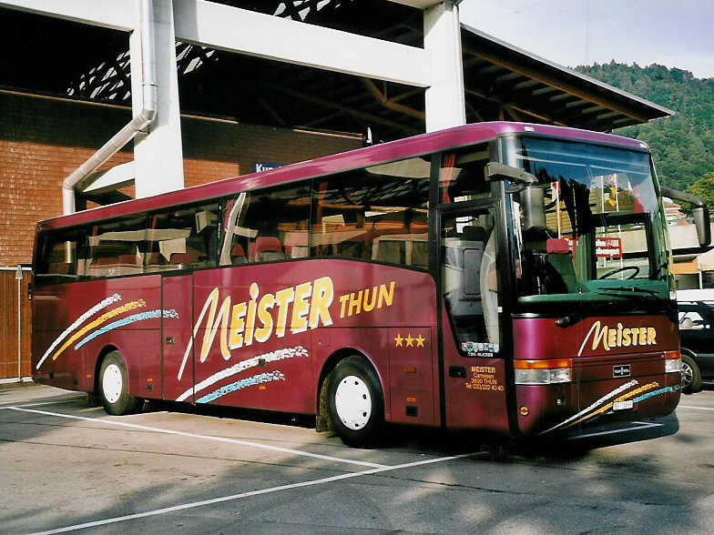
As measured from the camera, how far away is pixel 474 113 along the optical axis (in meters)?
29.5

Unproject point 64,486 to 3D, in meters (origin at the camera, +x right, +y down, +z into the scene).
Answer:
(-2.60, 1.95, 7.90)

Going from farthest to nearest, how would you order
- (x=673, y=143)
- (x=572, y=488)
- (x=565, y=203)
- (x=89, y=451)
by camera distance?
(x=673, y=143) → (x=89, y=451) → (x=565, y=203) → (x=572, y=488)

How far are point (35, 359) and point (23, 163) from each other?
296 inches

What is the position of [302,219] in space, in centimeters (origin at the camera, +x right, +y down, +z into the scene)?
(-63, -56, 1032)

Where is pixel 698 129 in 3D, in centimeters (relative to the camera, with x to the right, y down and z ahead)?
(1343, -543, 3440)

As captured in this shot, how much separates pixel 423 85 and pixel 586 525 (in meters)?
15.5

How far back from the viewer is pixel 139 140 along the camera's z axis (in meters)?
17.3

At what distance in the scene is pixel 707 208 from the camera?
915cm

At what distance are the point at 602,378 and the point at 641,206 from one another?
1.90m

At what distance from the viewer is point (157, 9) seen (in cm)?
1666

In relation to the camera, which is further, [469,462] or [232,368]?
[232,368]

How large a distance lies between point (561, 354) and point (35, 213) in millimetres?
17206

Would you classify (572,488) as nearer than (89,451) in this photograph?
Yes

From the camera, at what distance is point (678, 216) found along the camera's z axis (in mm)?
12445

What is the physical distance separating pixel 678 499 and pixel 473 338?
7.92 ft

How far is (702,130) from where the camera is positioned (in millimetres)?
33989

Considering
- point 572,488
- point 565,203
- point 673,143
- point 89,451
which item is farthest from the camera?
point 673,143

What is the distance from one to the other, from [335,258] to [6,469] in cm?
400

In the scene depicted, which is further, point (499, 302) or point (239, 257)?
point (239, 257)

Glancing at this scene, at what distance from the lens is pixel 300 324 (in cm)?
1035

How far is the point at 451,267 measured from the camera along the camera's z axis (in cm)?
852

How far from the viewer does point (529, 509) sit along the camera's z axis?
6.27 metres
